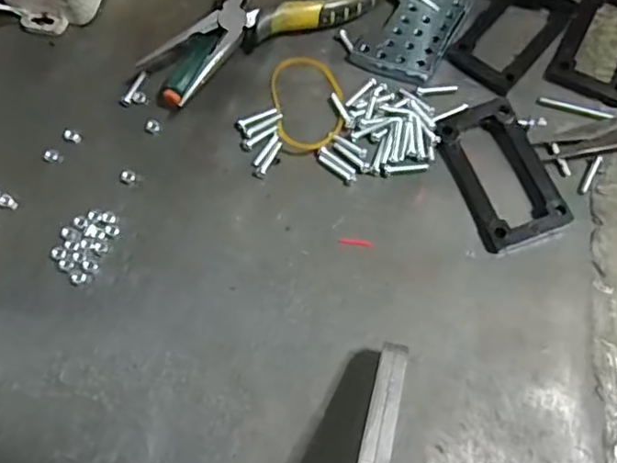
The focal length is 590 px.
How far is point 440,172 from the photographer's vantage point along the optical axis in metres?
0.306

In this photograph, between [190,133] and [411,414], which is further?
[190,133]

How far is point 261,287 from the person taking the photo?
291mm

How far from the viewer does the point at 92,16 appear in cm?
34.8

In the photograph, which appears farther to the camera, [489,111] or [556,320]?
[489,111]

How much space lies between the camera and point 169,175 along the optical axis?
310mm

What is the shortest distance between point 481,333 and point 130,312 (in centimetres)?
16.6

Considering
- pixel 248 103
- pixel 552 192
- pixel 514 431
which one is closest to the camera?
pixel 514 431

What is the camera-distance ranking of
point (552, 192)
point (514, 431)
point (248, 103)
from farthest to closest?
1. point (248, 103)
2. point (552, 192)
3. point (514, 431)

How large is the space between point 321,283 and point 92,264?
114mm

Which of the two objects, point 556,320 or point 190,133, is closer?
point 556,320

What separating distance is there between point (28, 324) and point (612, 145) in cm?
30.2

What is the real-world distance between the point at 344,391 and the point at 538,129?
17.1cm

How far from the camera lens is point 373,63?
1.080 ft

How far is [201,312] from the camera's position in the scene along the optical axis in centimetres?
28.6

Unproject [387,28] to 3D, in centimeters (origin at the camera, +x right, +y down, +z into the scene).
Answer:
(4.5, -11.6, 33.4)

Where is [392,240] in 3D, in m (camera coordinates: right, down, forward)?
(0.042, 0.004, 0.296)

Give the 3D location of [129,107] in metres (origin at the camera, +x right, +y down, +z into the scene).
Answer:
(-0.100, -0.070, 0.328)

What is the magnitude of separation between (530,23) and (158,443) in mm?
301

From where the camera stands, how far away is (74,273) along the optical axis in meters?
0.290

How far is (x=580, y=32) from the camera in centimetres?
33.7

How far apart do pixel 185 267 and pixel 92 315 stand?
0.162ft

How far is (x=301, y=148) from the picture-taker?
31.3 cm
